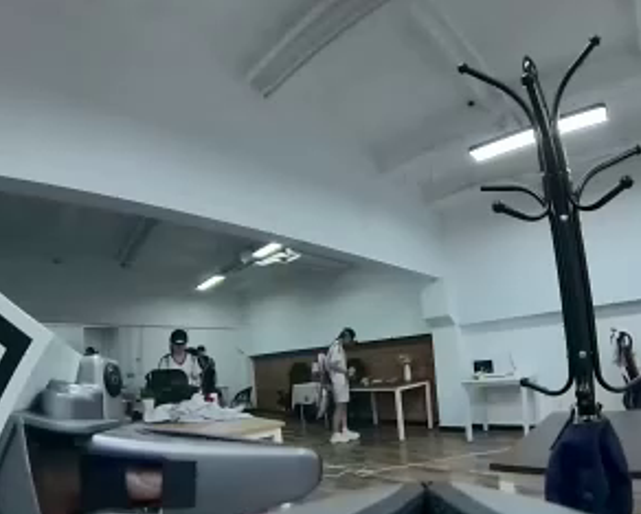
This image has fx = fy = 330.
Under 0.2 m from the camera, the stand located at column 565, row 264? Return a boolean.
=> false
